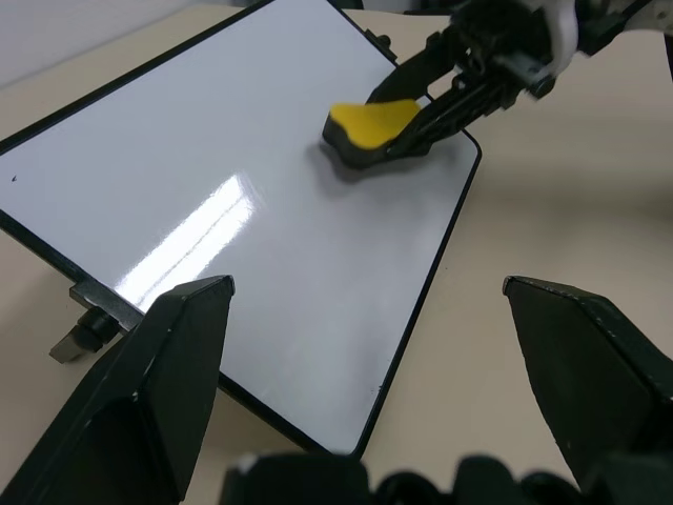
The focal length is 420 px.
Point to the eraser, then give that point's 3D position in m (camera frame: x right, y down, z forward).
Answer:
(369, 128), at (0.018, -0.071, 0.232)

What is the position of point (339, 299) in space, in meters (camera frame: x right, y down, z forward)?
(0.001, 0.023, 0.215)

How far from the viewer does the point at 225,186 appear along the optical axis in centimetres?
20.4

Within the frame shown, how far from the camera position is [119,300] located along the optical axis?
0.511ft

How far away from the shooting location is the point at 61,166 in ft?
0.538

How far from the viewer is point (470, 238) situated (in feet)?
0.929

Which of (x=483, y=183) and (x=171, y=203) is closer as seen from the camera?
(x=171, y=203)

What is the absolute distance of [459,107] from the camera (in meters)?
0.233

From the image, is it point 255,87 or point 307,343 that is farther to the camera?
point 255,87

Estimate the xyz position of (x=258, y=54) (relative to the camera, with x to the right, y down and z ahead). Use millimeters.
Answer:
(-49, -125, 254)

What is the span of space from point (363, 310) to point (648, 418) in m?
0.164

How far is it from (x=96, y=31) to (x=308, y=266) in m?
0.580

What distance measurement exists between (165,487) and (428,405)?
0.525ft

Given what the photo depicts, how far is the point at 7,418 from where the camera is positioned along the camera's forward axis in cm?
20.7

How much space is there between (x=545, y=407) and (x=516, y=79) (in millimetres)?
196

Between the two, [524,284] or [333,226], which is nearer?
[524,284]

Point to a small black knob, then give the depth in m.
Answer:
(81, 331), 0.144 m

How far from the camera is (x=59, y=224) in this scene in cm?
15.6

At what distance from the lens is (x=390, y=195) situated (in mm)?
268
